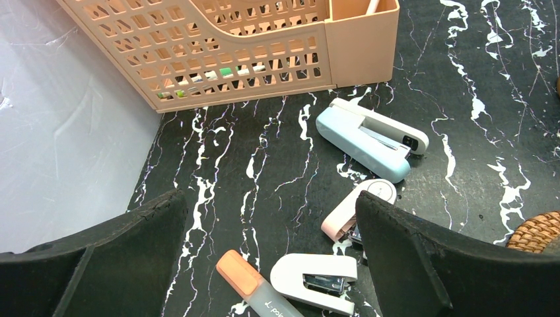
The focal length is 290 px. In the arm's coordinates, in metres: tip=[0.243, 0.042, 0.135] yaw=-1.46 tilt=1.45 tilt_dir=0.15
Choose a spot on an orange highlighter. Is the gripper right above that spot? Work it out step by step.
Orange highlighter: pixel (269, 304)
Going straight down, the gripper lands at: (306, 255)
Gap right in the picture ≈ -0.030 m
Gap up in the picture ≈ -0.040 m
Picture right, in the arm's axes = (cos(yaw), sin(yaw)) = (cos(-1.46), sin(-1.46)) = (0.111, -0.994)
Picture up, in the arm's axes = (-sin(yaw), cos(yaw)) = (0.994, 0.111)
Move = gap right · picture right + gap up · picture up = -0.030 · (0.111, -0.994) + (-0.040) · (0.994, 0.111) = (-0.043, 0.025) m
New position = tip + move = (0.243, 0.042) + (-0.043, 0.025) = (0.200, 0.067) m
Distance to move = √((-0.043)² + 0.025²) = 0.050 m
Lined up (within 0.02 m)? 0.050 ≥ 0.02, so no
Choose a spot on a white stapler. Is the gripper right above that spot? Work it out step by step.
White stapler: pixel (325, 271)
Going straight down, the gripper lands at: (306, 255)
Gap right in the picture ≈ 0.017 m
Gap up in the picture ≈ -0.019 m
Picture right, in the arm's axes = (cos(yaw), sin(yaw)) = (cos(-1.46), sin(-1.46)) = (0.111, -0.994)
Picture up, in the arm's axes = (-sin(yaw), cos(yaw)) = (0.994, 0.111)
Move = gap right · picture right + gap up · picture up = 0.017 · (0.111, -0.994) + (-0.019) · (0.994, 0.111) = (-0.017, -0.019) m
New position = tip + move = (0.243, 0.042) + (-0.017, -0.019) = (0.226, 0.023) m
Distance to move = √((-0.017)² + (-0.019)²) = 0.025 m
Lined up (within 0.02 m)? 0.025 ≥ 0.02, so no
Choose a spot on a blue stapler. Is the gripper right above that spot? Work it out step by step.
Blue stapler: pixel (378, 140)
Going straight down, the gripper lands at: (306, 255)
Gap right in the picture ≈ 0.076 m
Gap up in the picture ≈ 0.095 m
Picture right, in the arm's axes = (cos(yaw), sin(yaw)) = (cos(-1.46), sin(-1.46)) = (0.111, -0.994)
Picture up, in the arm's axes = (-sin(yaw), cos(yaw)) = (0.994, 0.111)
Move = gap right · picture right + gap up · picture up = 0.076 · (0.111, -0.994) + 0.095 · (0.994, 0.111) = (0.103, -0.065) m
New position = tip + move = (0.243, 0.042) + (0.103, -0.065) = (0.346, -0.023) m
Distance to move = √(0.103² + (-0.065)²) = 0.122 m
Lined up (within 0.02 m)? 0.122 ≥ 0.02, so no
